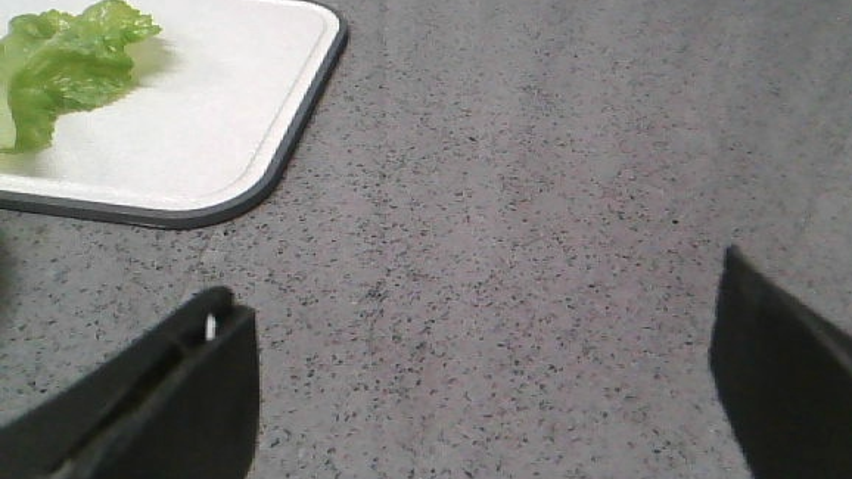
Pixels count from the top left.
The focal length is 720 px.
1. If I poke the white cutting board seen at <193, 130> on its right side, will it slide toward the centre of the photo?
no
2. To close the horizontal gap between the green ruffled lettuce seen at <67, 67> and the gripper by moving only the green ruffled lettuce seen at <67, 67>, should it be shifted left or right?
right
3. Does the green ruffled lettuce seen at <67, 67> come before or after the image centre in a right-to-left scan?
after
4. With the gripper at the image centre, which of its sides is more likely to bump the white cutting board seen at <193, 130>, right or left?
left
